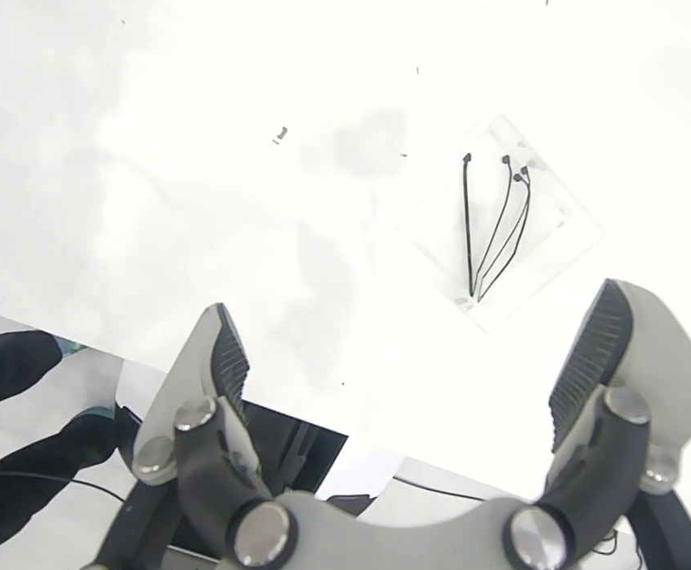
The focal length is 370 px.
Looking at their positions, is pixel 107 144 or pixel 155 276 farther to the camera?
pixel 155 276

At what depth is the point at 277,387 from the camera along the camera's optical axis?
313 millimetres

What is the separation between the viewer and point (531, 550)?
0.05 meters

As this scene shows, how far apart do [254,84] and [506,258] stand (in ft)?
0.64

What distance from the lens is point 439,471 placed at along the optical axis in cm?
118.5

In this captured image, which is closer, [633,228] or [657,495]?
[657,495]

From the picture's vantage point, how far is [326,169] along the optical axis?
0.24 metres

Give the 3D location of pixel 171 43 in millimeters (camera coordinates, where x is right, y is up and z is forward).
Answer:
(-96, 139, 225)

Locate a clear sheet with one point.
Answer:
(559,237)

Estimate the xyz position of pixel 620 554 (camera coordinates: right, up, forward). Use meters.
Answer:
(1.023, -1.001, 1.199)

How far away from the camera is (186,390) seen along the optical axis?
9.7 cm

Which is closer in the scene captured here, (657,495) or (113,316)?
(657,495)

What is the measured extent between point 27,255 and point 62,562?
5.899ft

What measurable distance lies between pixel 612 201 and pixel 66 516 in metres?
1.86

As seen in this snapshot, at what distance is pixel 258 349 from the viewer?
0.30 m

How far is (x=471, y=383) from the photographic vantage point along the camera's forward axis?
0.28 meters

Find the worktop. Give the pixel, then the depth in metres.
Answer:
(98, 82), 0.241 metres

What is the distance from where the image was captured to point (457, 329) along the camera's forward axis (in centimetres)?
26.6

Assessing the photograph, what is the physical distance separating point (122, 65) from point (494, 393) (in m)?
0.34

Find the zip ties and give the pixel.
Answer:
[467,229]
